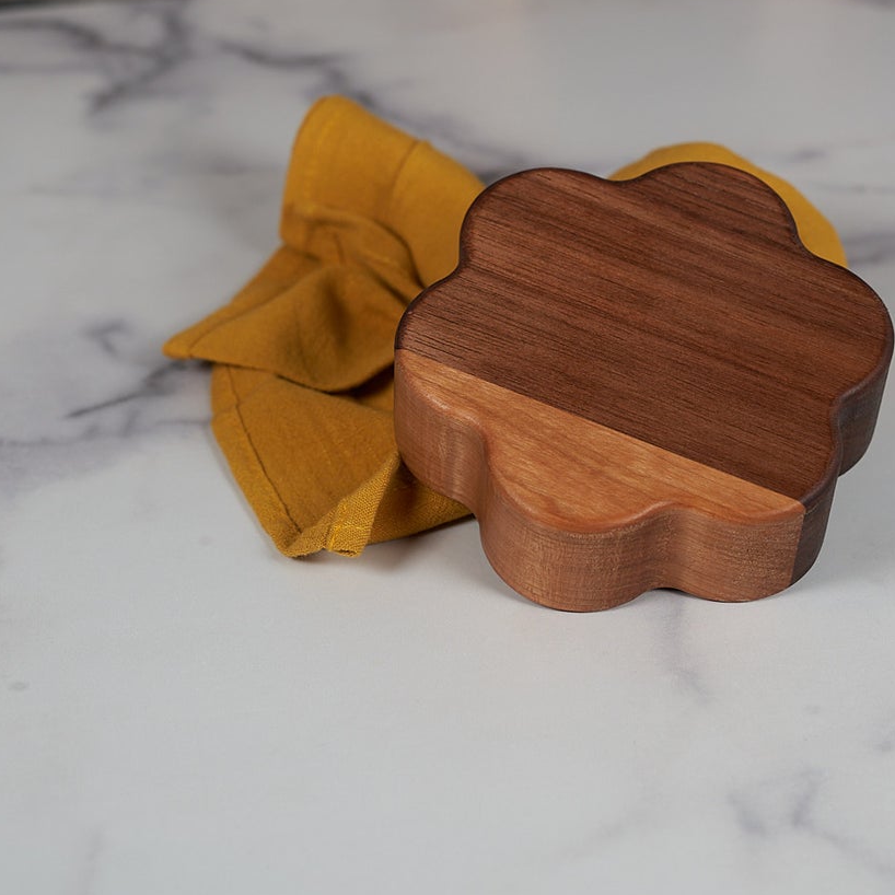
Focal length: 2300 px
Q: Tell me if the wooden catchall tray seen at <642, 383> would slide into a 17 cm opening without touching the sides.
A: yes
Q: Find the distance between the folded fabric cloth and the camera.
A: 69.7 cm
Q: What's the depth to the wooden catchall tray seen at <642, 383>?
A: 61.7 cm
